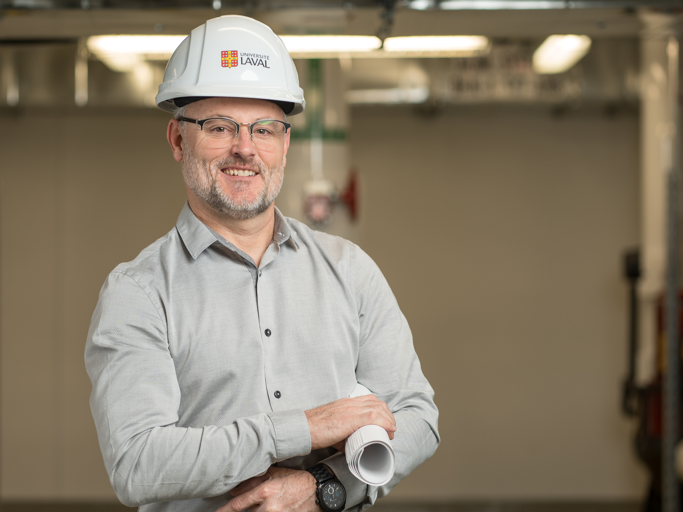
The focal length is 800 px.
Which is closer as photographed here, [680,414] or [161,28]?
[161,28]

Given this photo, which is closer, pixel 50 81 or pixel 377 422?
pixel 377 422

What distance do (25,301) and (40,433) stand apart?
3.07 feet

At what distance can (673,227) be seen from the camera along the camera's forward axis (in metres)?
3.71

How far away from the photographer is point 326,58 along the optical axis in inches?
155

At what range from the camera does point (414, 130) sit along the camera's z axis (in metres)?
5.76

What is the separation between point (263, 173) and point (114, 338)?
418 mm

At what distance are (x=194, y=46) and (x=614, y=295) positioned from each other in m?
4.82

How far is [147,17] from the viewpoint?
3121 mm

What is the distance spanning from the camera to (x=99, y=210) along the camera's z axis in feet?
18.5

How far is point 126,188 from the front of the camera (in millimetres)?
5626

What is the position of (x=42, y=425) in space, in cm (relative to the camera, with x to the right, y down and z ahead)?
(-211, 120, 557)

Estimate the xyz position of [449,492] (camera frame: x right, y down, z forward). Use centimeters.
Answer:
(76, 167, 567)

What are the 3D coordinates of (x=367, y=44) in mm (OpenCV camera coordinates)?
(115, -945, 3558)

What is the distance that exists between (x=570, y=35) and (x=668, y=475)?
6.82 ft

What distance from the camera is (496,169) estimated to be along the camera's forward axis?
577 cm

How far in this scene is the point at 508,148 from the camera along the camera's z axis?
5.79m

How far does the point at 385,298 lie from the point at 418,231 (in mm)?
4168

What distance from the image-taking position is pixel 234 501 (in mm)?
1387

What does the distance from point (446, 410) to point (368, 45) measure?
302 centimetres

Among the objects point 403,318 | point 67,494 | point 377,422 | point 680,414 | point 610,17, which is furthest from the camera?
point 67,494

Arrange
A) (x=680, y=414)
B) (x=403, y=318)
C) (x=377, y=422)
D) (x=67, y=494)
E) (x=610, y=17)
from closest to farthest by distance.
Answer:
(x=377, y=422)
(x=403, y=318)
(x=610, y=17)
(x=680, y=414)
(x=67, y=494)

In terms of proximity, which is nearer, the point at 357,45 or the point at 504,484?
the point at 357,45
